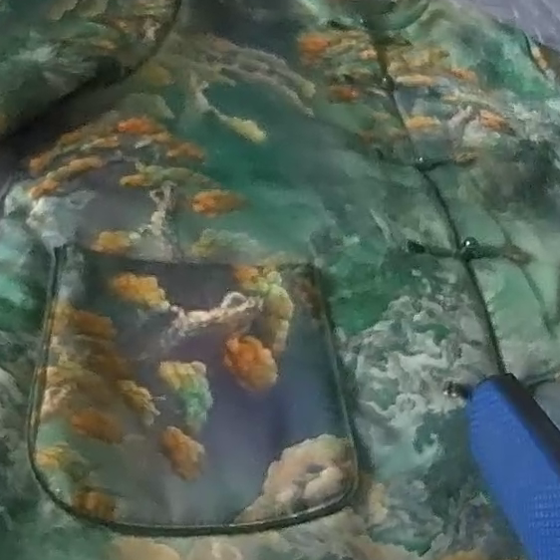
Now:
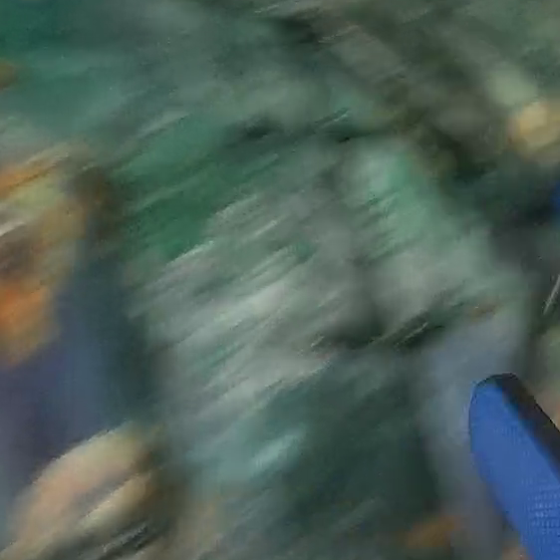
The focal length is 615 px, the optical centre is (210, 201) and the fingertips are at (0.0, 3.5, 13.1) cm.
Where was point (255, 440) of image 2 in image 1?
[411, 449]
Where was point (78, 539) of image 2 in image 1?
[296, 503]
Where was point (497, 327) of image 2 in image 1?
out of view
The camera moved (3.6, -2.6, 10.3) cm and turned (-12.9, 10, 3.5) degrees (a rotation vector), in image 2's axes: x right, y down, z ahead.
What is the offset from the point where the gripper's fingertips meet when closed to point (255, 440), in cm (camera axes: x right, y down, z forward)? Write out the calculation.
Same point in image 1: (411, 449)
Lens distortion: too large to triangulate
Estimated depth ≈ 18.0 cm
Right of the camera ≈ 1.4 cm
Down from the camera ≈ 7.4 cm
Offset = (right, down, depth) - fingertips = (1.4, 7.4, 18.0) - (0.0, 3.5, 13.1) = (1.4, 3.9, 4.9) cm
If I closed now, would that point be between the fingertips? no
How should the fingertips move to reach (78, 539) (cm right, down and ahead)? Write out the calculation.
Same point in image 1: (296, 503)
Lens distortion: significant, but it mostly cancels in the depth
With the camera's turn undone = (296, 503) rotated by (12.9, -10, -3.5) degrees = (198, 341)
Shift in y = 341 - 539 = -198 px
Pixels from centre = 341 - 201 = 140 px
Depth = (focal length · move down - pixels from centre · move ahead) / shift = (615 · (-2.6) - 140 · 10.3) / (-198) = (-1599 - 1442) / (-198) = -3041 / (-198) = 15.4 cm
Right of the camera ≈ -3.8 cm
Down from the camera ≈ 9.7 cm
Offset = (right, down, depth) - fingertips = (-3.8, 9.7, 15.4) - (0.0, 3.5, 13.1) = (-3.8, 6.2, 2.3) cm
If I closed now, would that point be between the fingertips? no
